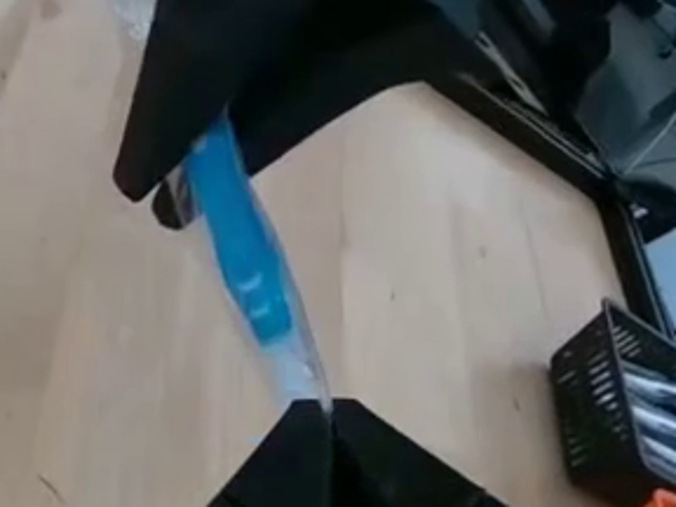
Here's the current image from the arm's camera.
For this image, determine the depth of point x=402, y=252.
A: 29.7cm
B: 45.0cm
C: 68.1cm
B
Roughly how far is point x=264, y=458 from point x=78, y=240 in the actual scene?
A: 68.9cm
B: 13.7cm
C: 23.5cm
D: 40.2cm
C
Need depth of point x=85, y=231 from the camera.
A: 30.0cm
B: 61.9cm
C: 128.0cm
A
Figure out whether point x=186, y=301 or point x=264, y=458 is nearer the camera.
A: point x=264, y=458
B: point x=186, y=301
A
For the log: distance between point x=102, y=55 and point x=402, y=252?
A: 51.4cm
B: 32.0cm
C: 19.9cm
C
